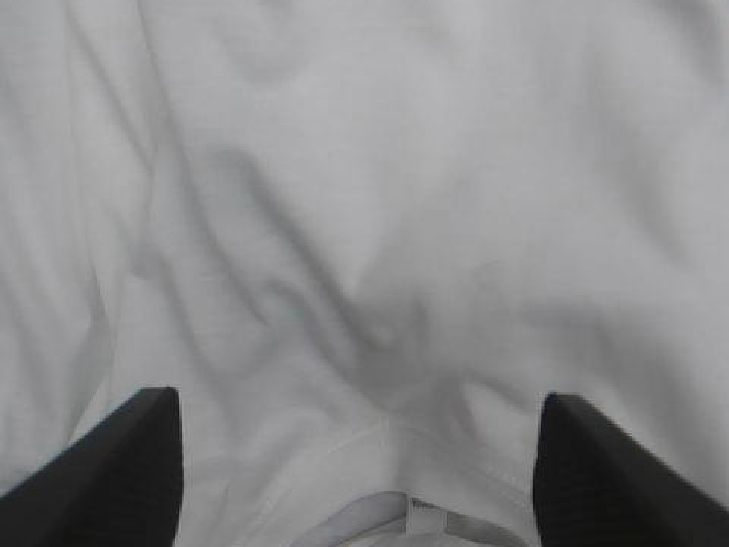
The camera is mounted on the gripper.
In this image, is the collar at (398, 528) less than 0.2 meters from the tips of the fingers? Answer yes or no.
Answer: Yes.
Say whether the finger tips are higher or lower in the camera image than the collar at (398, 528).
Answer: Higher.
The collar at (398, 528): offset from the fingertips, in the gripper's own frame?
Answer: Right 0.013 meters; down 0.091 meters; forward 0.085 meters.
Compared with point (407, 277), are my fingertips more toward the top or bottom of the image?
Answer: Bottom.
